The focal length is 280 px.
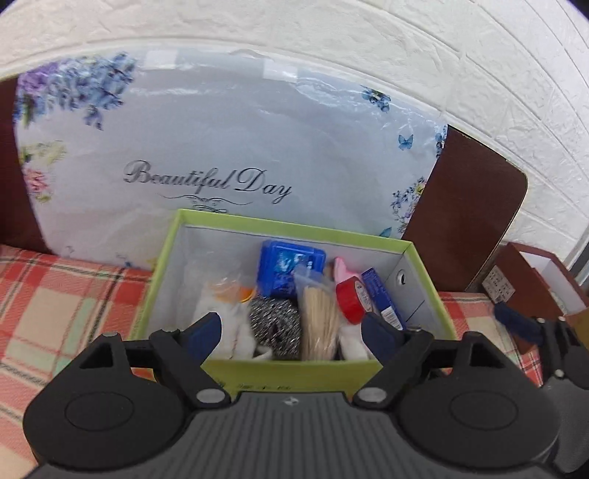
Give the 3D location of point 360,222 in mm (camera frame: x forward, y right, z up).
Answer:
(306, 80, 31)

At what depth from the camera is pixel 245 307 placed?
0.911 feet

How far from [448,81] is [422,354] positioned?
29.4 cm

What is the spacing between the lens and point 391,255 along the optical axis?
1.078 ft

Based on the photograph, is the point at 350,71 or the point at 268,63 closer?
the point at 268,63

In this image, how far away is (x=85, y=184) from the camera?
22.9cm

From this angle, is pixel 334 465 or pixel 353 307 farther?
pixel 353 307

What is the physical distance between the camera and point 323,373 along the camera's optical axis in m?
0.188

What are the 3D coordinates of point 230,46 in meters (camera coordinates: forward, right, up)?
(0.191, -0.054, 0.181)

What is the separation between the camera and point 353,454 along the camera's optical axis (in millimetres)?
42

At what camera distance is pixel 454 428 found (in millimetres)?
43

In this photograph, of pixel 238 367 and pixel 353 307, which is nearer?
pixel 238 367

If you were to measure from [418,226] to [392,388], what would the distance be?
0.987 ft

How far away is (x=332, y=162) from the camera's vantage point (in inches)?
10.08

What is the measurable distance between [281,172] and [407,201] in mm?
150

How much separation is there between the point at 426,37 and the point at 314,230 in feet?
0.819

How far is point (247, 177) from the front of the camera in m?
0.256

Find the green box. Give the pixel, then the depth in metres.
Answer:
(165,253), 0.222 metres
